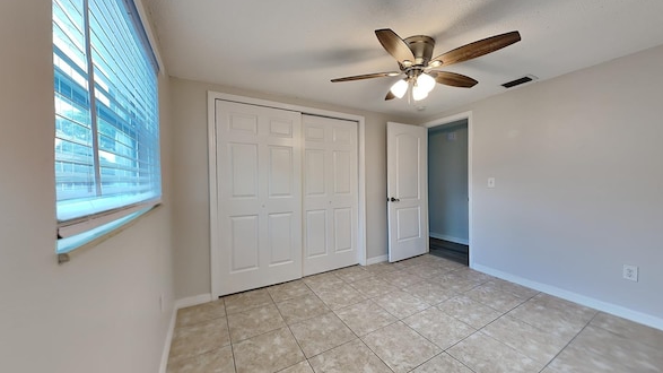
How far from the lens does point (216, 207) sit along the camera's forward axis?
2481 mm

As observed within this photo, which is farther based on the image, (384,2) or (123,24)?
(384,2)

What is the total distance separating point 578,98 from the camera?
2.13 metres

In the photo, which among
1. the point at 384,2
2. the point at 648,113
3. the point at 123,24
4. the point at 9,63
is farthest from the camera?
the point at 648,113

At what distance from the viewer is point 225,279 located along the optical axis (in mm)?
2523

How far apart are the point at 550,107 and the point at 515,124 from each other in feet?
1.06

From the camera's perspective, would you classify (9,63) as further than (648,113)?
No

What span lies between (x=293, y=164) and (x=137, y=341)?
2.00 m

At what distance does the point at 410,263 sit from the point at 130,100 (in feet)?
10.6

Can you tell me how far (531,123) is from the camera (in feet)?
8.07

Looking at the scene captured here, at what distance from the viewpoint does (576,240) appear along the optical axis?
7.12ft

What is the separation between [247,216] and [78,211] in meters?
2.02

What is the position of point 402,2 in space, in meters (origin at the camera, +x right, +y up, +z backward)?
(0.40, 1.02, -1.35)

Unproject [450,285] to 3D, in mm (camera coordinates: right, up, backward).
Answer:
(1282, -1062, -2588)

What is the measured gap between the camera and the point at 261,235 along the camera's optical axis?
8.85 ft

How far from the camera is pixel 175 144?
7.64ft

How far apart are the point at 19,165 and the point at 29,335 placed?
29 cm

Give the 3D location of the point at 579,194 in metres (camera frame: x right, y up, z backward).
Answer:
(2.27, -0.08, -2.14)

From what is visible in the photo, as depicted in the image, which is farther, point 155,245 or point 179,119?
point 179,119

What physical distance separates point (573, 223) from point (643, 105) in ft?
3.46

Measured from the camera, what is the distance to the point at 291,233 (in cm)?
285

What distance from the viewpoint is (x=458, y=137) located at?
4414 millimetres

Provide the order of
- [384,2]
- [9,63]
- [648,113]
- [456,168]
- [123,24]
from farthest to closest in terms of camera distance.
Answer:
[456,168] > [648,113] > [384,2] > [123,24] > [9,63]
